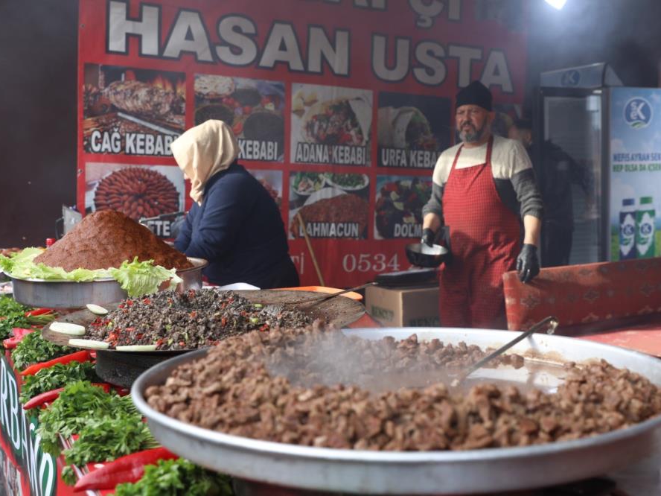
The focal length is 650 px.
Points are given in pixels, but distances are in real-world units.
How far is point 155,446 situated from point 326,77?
4672 mm

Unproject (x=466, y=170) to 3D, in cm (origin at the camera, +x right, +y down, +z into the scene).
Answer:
(98, -56, 472)

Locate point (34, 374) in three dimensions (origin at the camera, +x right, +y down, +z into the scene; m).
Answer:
(-0.76, 0.33, 1.70)

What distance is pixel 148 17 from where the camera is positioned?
4.95 meters

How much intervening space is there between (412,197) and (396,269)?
2.20 ft

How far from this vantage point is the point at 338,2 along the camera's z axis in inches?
218

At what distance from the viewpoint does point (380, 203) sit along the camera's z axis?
5844mm

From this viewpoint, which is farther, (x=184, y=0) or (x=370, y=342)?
(x=184, y=0)

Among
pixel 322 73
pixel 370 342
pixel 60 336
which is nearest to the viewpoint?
pixel 370 342

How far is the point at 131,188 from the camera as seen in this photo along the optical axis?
4.98m

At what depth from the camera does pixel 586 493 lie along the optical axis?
804 millimetres

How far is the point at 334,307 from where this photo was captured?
6.43 feet

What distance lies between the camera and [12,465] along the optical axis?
7.23 feet

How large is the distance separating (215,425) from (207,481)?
0.18 meters

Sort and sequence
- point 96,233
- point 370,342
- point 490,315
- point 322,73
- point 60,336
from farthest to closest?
point 322,73
point 490,315
point 96,233
point 60,336
point 370,342

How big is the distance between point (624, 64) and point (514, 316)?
4340 mm

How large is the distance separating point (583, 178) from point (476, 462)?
238 inches

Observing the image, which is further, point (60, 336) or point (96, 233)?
point (96, 233)

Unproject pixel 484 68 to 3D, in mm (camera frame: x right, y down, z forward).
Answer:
(1464, -1703, 6176)

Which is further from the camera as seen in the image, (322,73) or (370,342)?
(322,73)

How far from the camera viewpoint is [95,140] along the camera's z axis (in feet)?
16.0

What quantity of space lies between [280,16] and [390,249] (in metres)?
2.20

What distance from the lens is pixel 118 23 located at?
4871 mm
